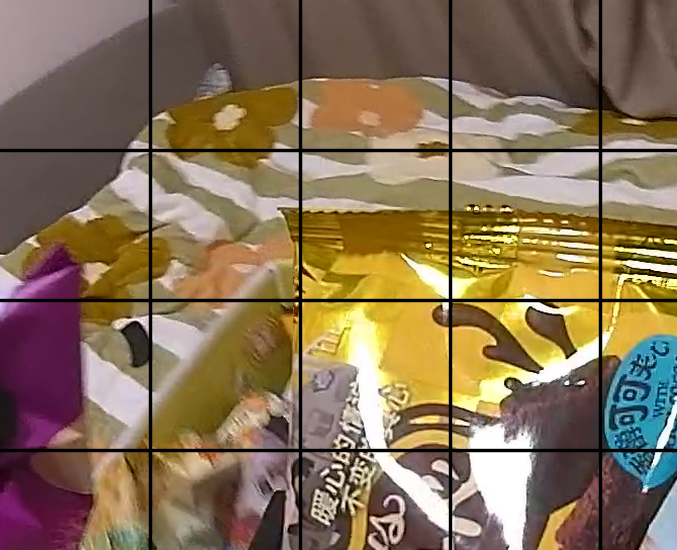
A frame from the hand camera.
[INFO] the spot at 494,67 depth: 1399 millimetres.
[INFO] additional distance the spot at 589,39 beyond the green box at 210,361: 658 millimetres.
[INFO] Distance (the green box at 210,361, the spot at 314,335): 363 millimetres.
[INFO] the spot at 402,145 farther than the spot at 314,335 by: 1089 millimetres.
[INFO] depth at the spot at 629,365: 71 millimetres.
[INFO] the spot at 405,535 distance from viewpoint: 78 millimetres.
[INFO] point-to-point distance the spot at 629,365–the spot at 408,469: 32 millimetres.
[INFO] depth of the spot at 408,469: 80 millimetres.
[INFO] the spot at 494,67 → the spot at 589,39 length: 326 millimetres.
